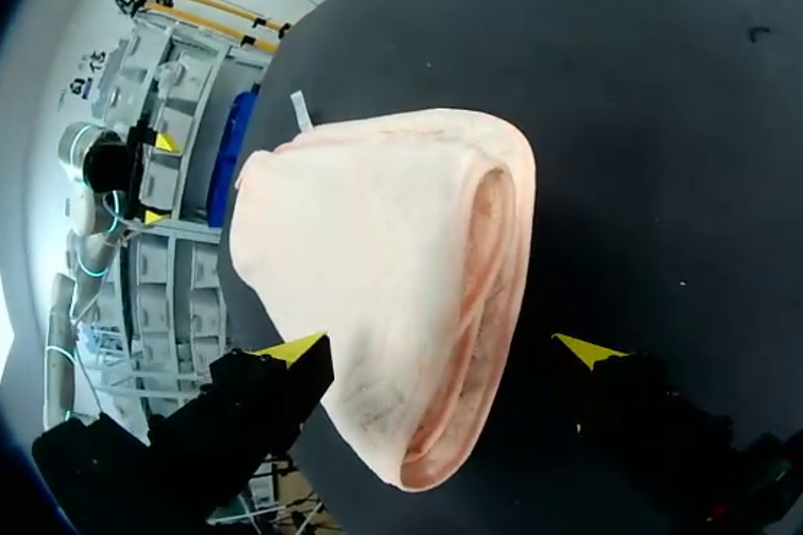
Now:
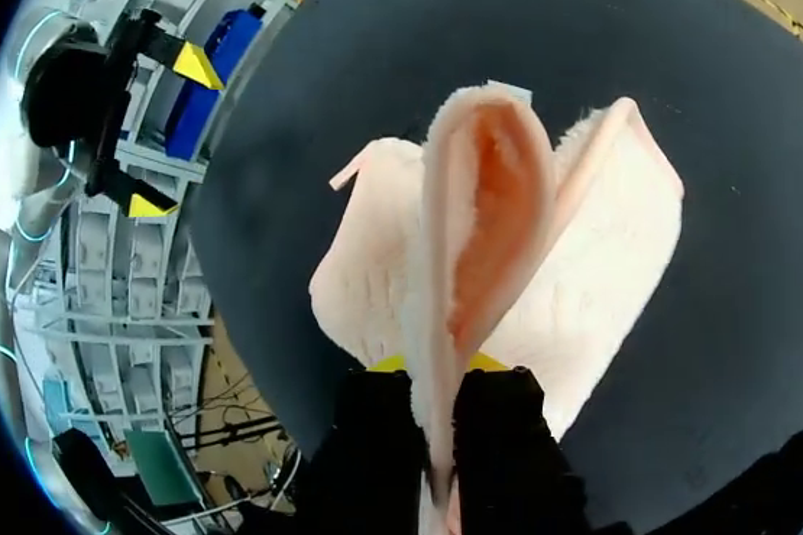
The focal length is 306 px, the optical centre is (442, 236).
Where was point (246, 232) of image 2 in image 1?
hidden
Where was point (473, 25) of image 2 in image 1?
[316, 70]
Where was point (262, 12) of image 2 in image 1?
[261, 93]
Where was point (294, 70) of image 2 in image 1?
[255, 137]
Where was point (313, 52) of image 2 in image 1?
[262, 121]
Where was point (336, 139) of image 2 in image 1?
hidden
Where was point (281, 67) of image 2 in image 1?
[250, 137]
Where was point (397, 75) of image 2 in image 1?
[288, 121]
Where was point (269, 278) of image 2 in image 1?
hidden
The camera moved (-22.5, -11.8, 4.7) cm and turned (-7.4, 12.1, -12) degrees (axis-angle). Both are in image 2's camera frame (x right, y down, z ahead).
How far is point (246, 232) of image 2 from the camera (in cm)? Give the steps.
In image 1: hidden, so can't triangulate
Estimated depth ≈ 35.7 cm
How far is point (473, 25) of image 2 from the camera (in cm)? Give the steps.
In image 1: (316, 70)
Lens distortion: too large to triangulate
Estimated depth ≈ 24.7 cm
